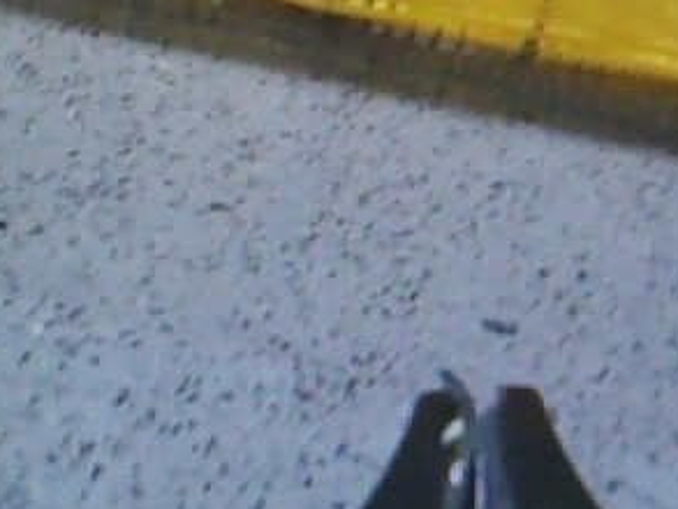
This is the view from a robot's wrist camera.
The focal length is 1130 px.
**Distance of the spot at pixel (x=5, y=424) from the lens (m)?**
It's about 0.171 metres away.

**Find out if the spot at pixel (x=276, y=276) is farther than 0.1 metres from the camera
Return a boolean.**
True

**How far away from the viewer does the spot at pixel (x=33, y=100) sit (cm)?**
Its depth is about 22.7 centimetres.

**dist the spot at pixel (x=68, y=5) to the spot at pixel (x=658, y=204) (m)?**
Roughly 0.135 metres.

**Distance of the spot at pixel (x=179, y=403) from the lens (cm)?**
Looks like 17.7 centimetres.

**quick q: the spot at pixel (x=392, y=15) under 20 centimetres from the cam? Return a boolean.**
False

